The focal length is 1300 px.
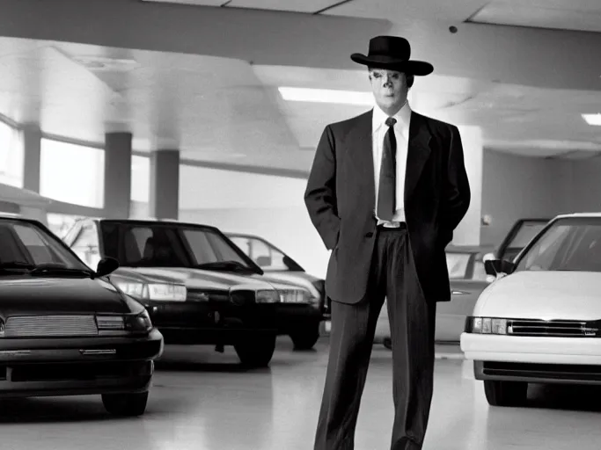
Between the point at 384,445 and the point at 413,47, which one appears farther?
the point at 413,47

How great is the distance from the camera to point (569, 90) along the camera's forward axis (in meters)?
17.2

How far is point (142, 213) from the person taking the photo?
74.3 feet

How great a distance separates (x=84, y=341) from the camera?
732 centimetres

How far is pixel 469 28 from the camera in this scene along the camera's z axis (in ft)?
52.5

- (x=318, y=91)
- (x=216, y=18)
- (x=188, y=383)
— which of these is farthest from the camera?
(x=318, y=91)

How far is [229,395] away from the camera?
9587mm

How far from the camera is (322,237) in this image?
5.61 meters

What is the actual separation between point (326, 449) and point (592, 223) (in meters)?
5.21

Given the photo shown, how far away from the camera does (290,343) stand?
1666 centimetres

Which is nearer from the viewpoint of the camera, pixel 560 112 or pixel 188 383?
pixel 188 383

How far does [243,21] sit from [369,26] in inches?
59.7

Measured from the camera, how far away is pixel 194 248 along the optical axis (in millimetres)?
12877

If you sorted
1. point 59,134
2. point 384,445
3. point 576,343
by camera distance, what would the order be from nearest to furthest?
point 384,445
point 576,343
point 59,134

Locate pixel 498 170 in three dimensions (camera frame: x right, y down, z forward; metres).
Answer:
(3.11, -0.86, 20.34)

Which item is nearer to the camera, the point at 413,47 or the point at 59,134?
the point at 413,47

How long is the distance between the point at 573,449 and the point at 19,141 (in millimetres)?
15706

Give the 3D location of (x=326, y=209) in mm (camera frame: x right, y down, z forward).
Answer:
(111, -65, 5449)

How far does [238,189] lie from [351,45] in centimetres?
662

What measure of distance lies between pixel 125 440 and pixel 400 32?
973 cm

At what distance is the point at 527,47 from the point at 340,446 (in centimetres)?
1165

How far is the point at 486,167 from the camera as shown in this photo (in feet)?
66.5

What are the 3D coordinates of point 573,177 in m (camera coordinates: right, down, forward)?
(4.33, -0.76, 20.56)
